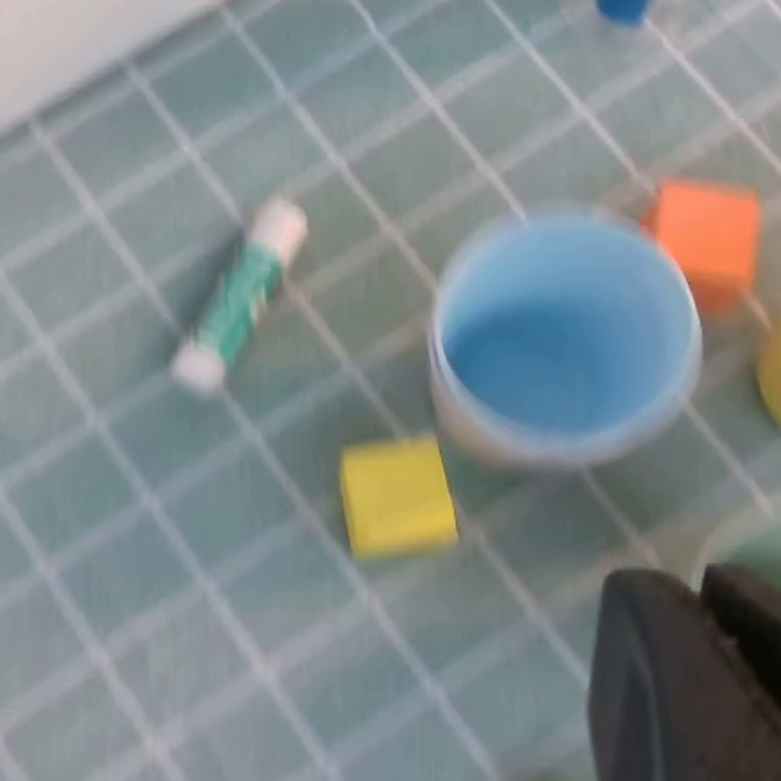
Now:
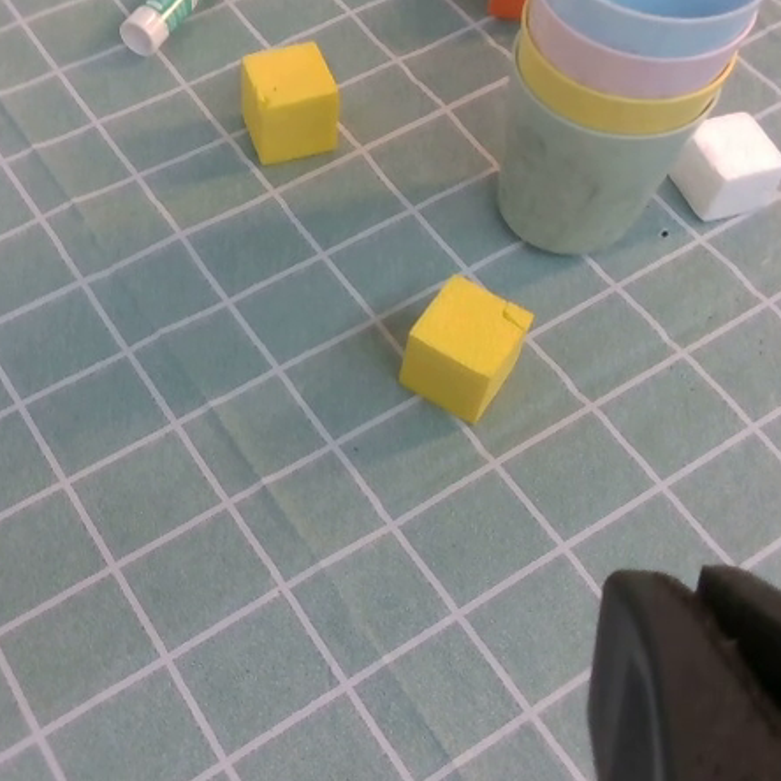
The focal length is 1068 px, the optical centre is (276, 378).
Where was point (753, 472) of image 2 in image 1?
out of view
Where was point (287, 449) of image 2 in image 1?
out of view
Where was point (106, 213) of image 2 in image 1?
[175, 646]
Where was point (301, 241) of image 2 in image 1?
[410, 677]
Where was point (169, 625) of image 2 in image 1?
out of view
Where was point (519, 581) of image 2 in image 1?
out of view
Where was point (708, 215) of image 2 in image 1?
out of view
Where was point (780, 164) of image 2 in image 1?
out of view
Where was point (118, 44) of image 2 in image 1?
[166, 372]
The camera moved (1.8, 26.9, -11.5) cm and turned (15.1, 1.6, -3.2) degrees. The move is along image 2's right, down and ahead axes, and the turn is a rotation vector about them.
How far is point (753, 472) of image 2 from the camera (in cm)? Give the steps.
Same point in image 1: out of view, so can't triangulate
Depth by eye ≈ 40.9 cm
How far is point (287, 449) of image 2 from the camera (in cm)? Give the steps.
Same point in image 1: out of view, so can't triangulate
Depth by eye ≈ 41.2 cm
